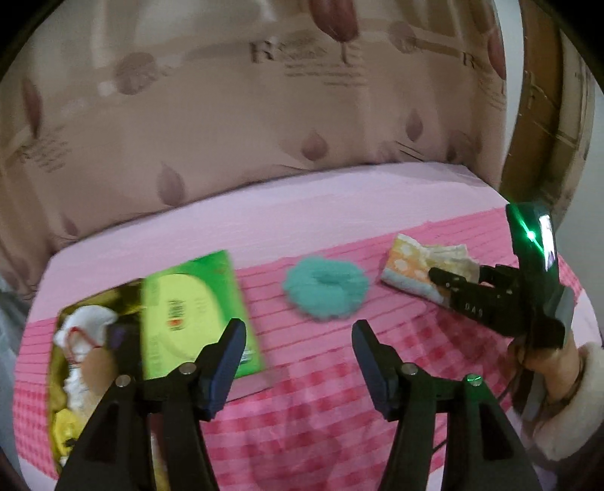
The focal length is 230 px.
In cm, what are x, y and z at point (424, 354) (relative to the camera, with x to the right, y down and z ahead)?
(12.7, 9.5, 19.6)

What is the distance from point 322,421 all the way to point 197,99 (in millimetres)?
453

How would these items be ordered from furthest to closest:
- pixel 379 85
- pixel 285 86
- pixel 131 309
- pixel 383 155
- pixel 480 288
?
1. pixel 383 155
2. pixel 379 85
3. pixel 285 86
4. pixel 131 309
5. pixel 480 288

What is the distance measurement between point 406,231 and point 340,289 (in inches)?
6.78

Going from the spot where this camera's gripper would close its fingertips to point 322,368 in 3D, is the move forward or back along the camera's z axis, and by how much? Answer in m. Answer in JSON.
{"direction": "forward", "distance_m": 0.067}

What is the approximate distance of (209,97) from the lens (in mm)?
286

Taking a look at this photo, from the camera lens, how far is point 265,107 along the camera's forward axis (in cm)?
32.3

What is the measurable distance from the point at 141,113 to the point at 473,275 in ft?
1.725

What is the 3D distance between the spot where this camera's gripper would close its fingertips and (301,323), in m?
0.106

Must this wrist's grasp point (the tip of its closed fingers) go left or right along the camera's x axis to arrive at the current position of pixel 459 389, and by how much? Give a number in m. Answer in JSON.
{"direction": "right", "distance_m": 0.060}

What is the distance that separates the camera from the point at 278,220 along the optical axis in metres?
0.350

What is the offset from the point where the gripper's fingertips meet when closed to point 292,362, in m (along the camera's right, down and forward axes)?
(-0.005, 0.061, 0.073)

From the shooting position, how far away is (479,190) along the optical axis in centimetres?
42.0

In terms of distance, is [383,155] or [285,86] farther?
[383,155]

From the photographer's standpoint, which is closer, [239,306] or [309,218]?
[239,306]

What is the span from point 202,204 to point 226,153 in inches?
4.06

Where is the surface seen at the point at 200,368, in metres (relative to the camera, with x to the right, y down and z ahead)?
(-0.037, 0.041, 0.076)

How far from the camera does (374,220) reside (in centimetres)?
34.2

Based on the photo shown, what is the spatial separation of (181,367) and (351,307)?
18.3 centimetres

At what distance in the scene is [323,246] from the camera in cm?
30.7

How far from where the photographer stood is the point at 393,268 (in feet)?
0.796

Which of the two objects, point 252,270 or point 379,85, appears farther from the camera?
point 379,85

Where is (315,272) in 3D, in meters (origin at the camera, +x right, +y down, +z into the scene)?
(0.017, 0.011, 0.218)

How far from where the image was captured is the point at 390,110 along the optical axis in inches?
15.04

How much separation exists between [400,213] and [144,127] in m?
0.455

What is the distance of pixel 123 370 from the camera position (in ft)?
0.523

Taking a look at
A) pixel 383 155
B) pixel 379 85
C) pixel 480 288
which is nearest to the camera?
pixel 480 288
